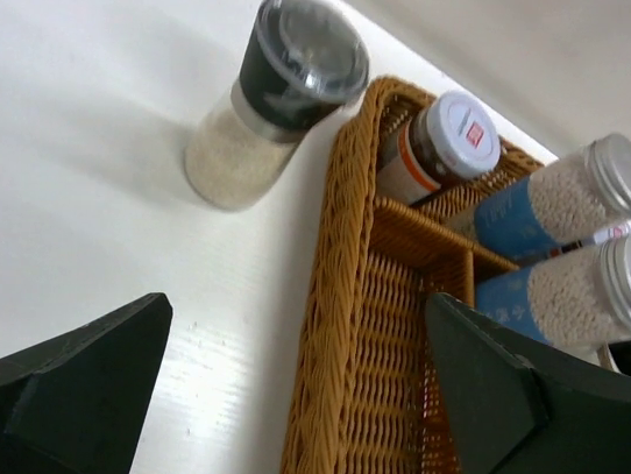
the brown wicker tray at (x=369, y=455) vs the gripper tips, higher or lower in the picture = lower
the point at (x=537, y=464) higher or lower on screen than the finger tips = lower
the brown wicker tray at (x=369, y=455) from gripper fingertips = 19.2 centimeters
